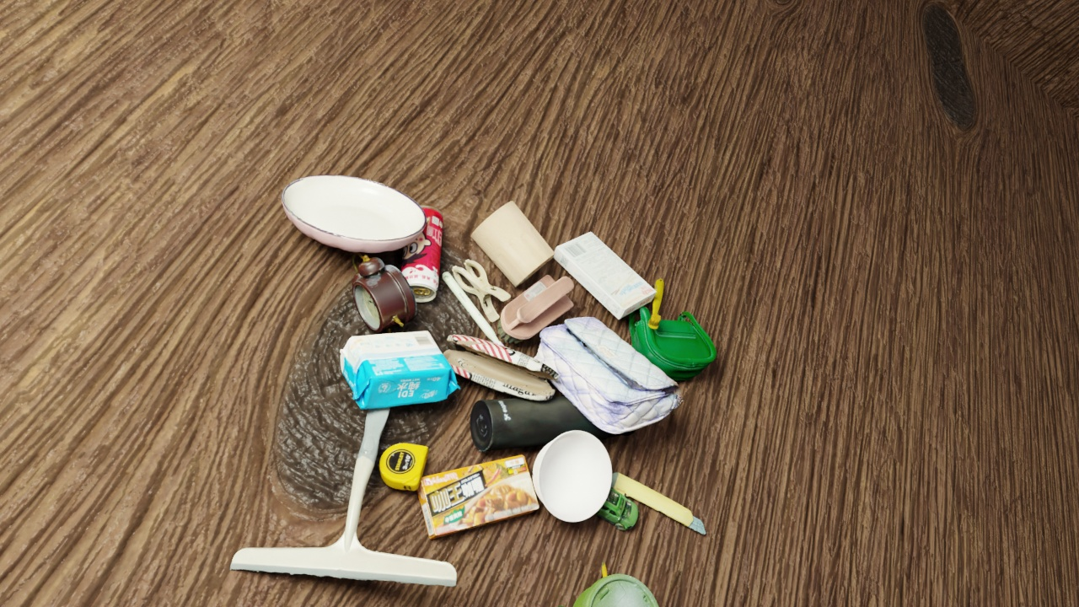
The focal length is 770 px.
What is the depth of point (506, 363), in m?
1.022
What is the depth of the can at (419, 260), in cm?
110.2
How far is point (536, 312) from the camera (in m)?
1.099
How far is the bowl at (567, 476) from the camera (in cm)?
104.1
